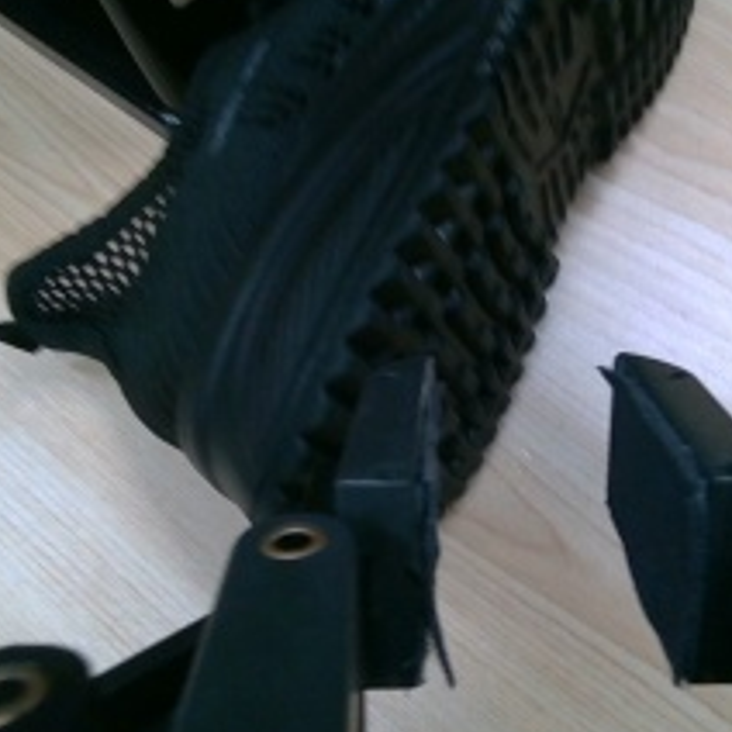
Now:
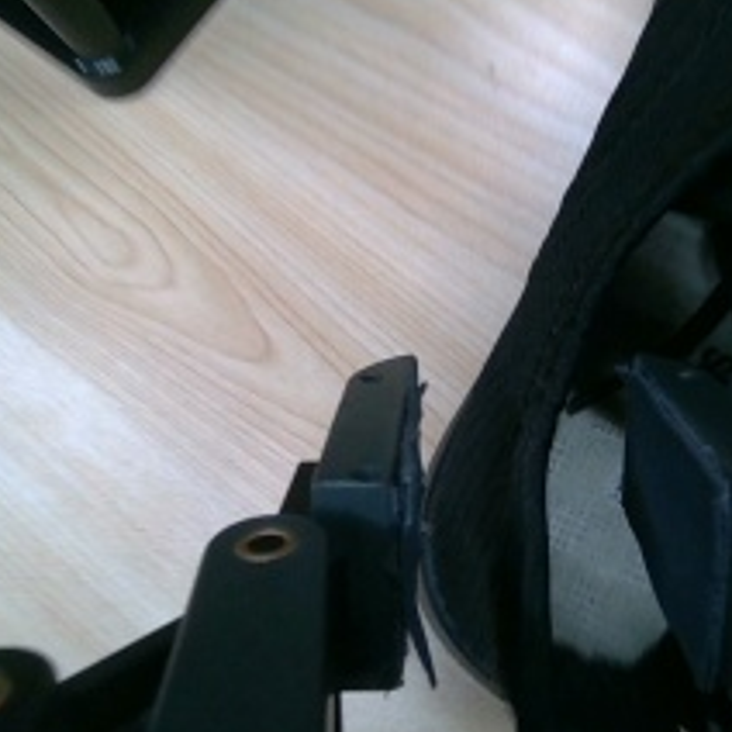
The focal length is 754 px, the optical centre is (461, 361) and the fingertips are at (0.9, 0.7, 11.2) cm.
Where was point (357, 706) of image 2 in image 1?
[379, 705]
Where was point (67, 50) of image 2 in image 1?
[156, 101]
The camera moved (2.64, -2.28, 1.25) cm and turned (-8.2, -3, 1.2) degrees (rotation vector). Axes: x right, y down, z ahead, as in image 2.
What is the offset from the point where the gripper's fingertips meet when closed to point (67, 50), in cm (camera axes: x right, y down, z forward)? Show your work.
In image 1: (156, 101)
Lens distortion: small
Without the rotation = (156, 101) rotated by (8.2, 3, -1.2) degrees = (177, -14)
Parallax in x = 177 - 67 = 110 px
Pixels from centre = 177 - 461 = -284 px
Depth = (focal length * move right - pixels from centre * move ahead) / parallax = (754 * 2.64 - (-284) * 1.25) / 110 = (1990.56 - (-355)) / 110 = 2345.56 / 110 = 21.3 cm
Right of the camera ~ -11.3 cm
Down from the camera ~ -8.9 cm
Offset = (right, down, depth) - fingertips = (-11.3, -8.9, 21.3) - (0.9, 0.7, 11.2) = (-12.2, -9.6, 10.1) cm
Would closing now pinch that exact spot? no
